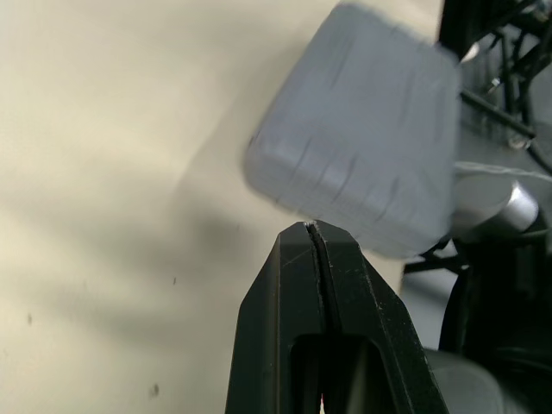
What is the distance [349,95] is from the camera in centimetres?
20.3

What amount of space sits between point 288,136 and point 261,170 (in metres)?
0.02

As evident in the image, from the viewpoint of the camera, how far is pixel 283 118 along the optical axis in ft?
0.59

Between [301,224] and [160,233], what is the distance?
0.10 metres

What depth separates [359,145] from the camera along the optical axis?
18.4 cm

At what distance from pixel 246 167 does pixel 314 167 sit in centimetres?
4.5

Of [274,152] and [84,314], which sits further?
[274,152]

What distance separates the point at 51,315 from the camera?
13.4cm

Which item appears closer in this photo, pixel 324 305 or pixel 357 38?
pixel 324 305

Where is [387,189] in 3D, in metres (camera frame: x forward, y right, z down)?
(0.177, 0.058, -0.009)

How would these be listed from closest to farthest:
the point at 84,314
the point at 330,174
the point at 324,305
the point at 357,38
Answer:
the point at 324,305, the point at 84,314, the point at 330,174, the point at 357,38

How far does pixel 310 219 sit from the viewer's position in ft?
0.64

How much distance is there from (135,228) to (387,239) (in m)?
0.13

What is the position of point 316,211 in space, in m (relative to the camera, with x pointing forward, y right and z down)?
(0.189, 0.022, 0.003)

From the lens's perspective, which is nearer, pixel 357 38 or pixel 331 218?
pixel 331 218

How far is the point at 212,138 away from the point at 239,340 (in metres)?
0.16

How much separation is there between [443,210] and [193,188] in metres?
0.14

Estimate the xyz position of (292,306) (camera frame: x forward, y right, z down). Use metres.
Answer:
(0.060, 0.003, 0.018)

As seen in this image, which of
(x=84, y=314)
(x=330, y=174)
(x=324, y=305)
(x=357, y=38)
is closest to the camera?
(x=324, y=305)

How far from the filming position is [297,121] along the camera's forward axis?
180 millimetres

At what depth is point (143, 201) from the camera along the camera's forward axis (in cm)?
17.1

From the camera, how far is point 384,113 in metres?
0.21

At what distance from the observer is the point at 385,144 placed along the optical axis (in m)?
0.19
